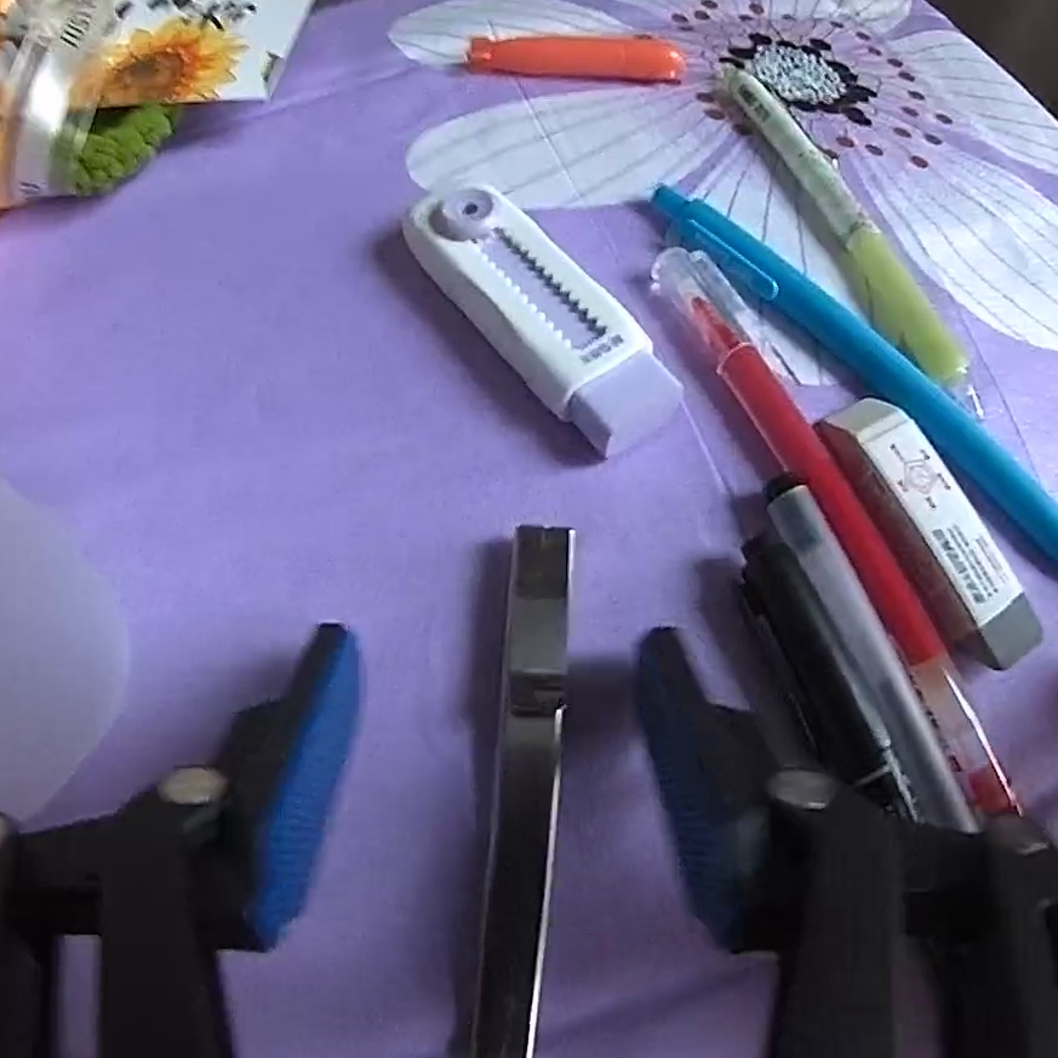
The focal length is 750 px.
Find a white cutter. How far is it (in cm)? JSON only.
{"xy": [541, 316], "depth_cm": 14.9}
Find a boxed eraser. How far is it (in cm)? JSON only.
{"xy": [928, 535], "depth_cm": 12.7}
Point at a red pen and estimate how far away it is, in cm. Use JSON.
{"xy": [819, 468], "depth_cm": 13.9}
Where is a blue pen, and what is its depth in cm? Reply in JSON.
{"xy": [868, 383], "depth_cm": 15.3}
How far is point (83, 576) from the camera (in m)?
0.129
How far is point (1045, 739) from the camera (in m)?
0.114
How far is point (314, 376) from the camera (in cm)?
16.3
